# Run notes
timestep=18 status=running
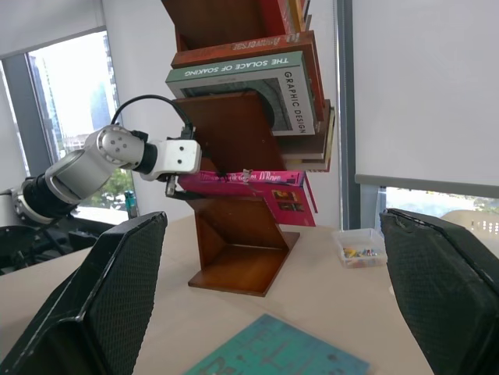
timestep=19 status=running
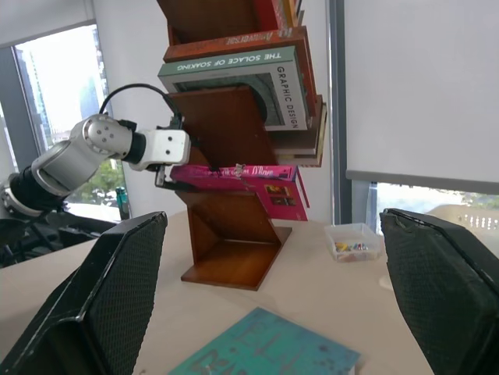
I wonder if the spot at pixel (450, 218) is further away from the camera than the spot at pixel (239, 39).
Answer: yes
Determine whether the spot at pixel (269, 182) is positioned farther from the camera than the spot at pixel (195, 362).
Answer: yes
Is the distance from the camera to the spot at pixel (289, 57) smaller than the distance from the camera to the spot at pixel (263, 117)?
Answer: yes
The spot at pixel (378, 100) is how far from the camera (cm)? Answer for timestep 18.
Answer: ~87.0 cm
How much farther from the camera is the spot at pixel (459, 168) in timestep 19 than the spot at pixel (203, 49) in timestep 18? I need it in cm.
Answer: 28.2 cm
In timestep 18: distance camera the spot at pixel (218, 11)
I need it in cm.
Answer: ~49.8 cm
